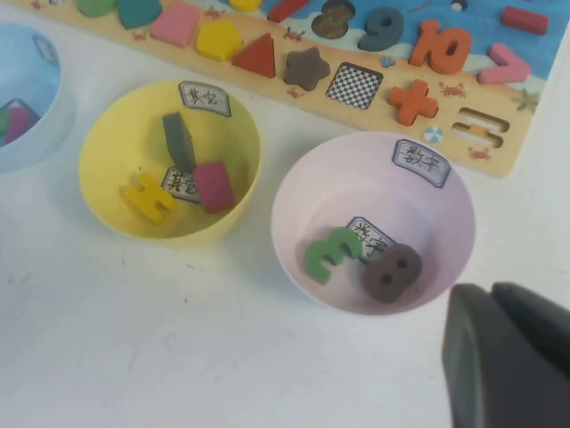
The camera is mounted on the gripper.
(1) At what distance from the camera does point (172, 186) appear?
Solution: 384 mm
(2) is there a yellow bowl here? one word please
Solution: yes
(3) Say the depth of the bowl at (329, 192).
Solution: 365 mm
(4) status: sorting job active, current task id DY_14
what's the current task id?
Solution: the current task id is DY_14.
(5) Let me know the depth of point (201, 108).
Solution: 380 mm
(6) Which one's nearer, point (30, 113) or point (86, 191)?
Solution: point (86, 191)
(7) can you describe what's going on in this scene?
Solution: a few round bowls sit on a white surface, with small colorful pieces and paper labels inside them. behind them is a wooden puzzle board with colorful shapes and numbers. part of a dark gripper shows at the lower right.
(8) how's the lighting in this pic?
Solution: bright and fairly even
